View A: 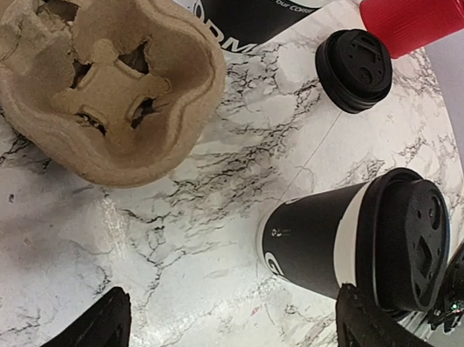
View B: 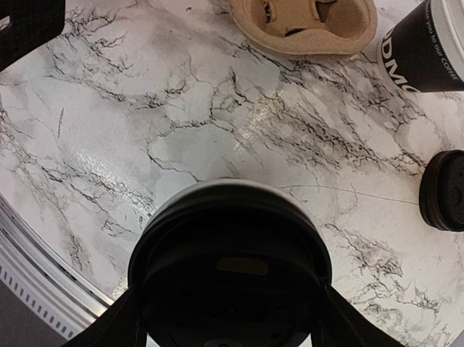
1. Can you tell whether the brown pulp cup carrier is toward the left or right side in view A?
Left.
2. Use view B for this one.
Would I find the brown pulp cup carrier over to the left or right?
Right.
